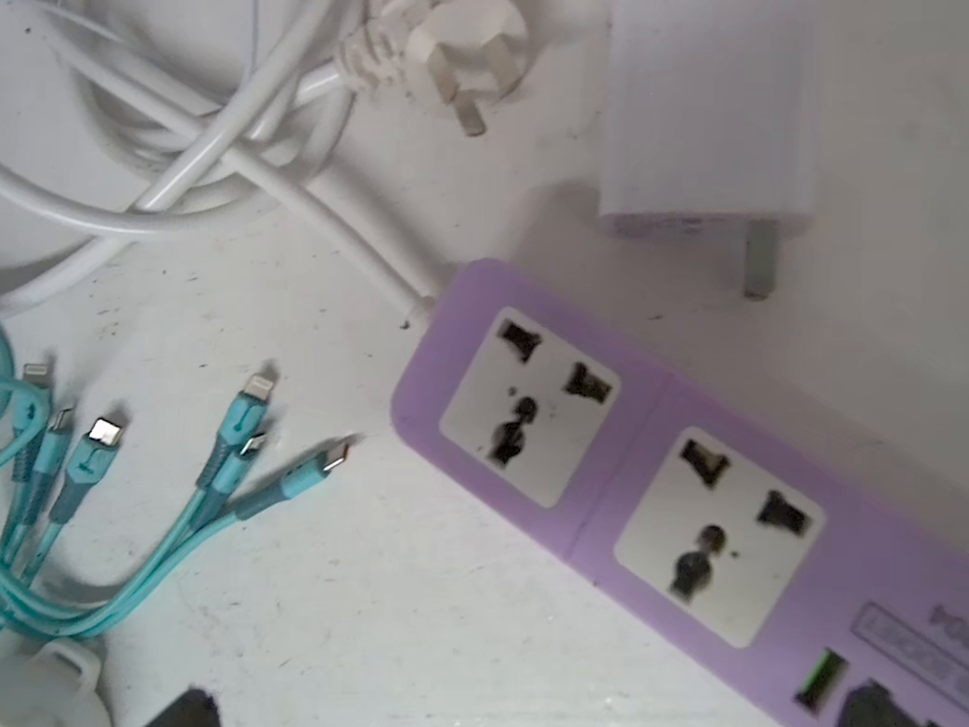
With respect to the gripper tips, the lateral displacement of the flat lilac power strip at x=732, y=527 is 0.04 m to the right.
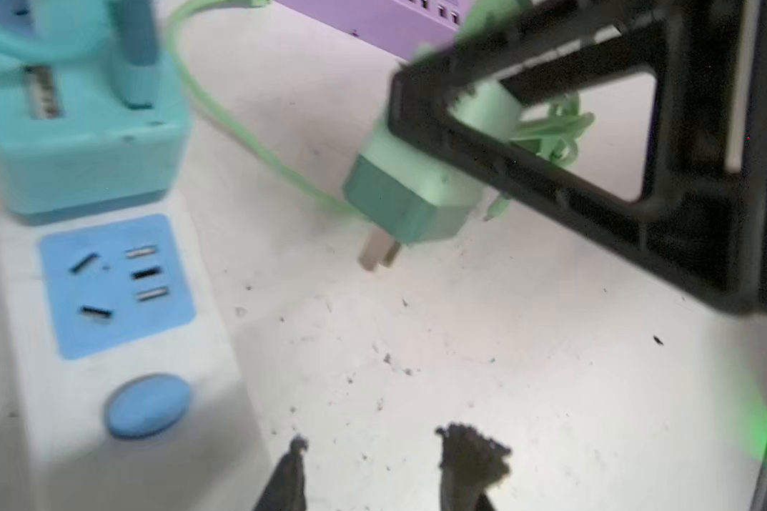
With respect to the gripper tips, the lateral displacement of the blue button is 0.06 m to the left.
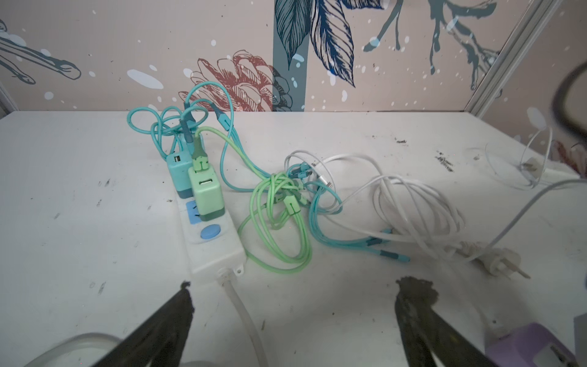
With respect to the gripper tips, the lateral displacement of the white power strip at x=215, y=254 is 0.07 m to the left.
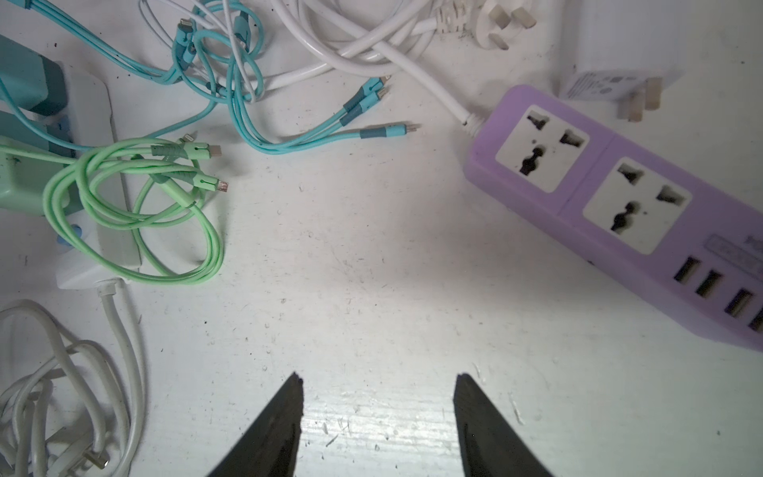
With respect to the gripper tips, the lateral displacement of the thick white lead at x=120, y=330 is 0.22 m to the left.
